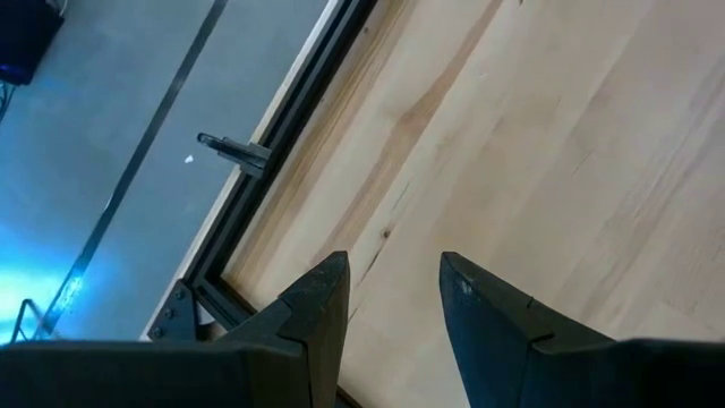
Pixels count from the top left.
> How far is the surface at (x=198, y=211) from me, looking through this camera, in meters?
It's 1.476m away.
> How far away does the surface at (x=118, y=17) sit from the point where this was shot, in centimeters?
The surface at (x=118, y=17) sits about 185.0cm away.
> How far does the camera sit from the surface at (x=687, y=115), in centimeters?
Around 21.7cm.
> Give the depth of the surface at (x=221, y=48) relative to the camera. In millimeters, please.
I'd estimate 1545mm.
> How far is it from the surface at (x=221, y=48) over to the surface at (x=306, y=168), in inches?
Roughly 59.0in.
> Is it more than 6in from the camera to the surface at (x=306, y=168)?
Yep
